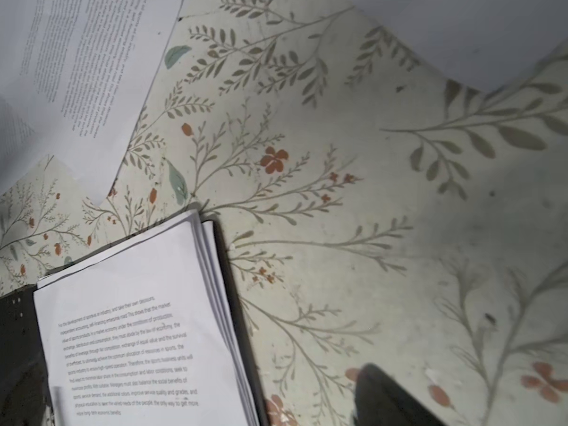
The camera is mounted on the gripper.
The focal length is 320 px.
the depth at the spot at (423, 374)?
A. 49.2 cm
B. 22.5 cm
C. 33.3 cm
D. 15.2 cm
D

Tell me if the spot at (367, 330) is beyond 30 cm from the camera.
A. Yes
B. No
B

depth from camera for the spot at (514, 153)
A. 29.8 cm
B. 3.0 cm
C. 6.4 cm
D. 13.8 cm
D

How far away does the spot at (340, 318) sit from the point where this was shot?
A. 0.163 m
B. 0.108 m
A

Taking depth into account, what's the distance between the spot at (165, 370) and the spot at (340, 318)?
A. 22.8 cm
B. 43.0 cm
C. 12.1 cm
C

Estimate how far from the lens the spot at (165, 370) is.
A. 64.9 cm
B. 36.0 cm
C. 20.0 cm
C

